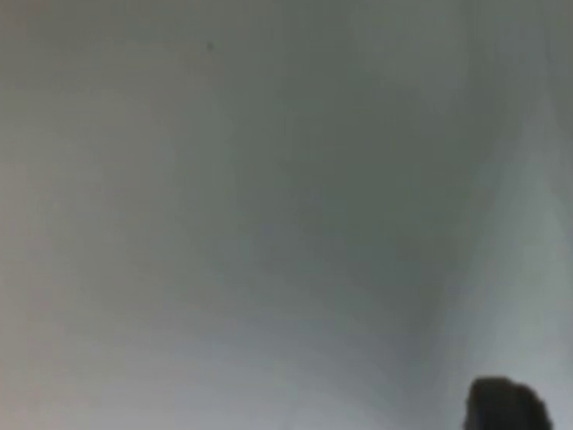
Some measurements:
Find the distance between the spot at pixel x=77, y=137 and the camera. 4.5 inches
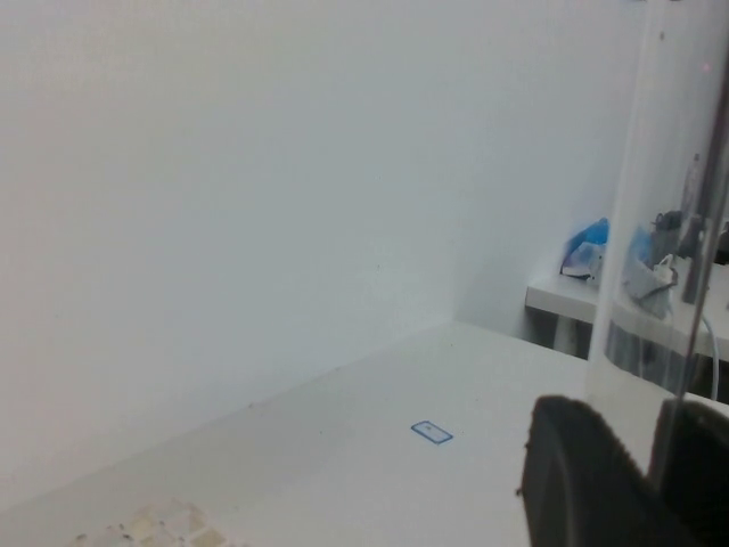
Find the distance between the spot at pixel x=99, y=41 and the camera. 20.4 inches
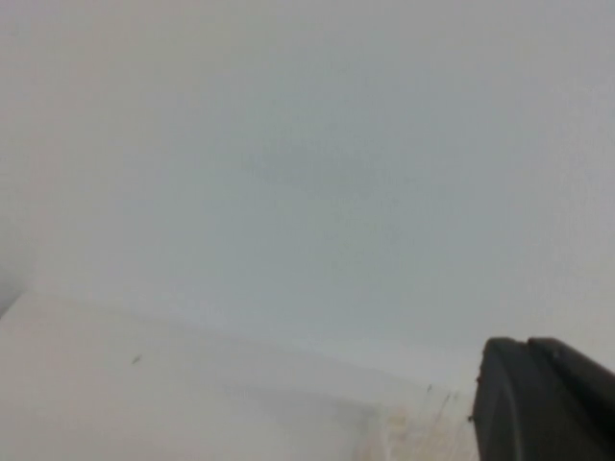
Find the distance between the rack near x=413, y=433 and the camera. 21.0 inches
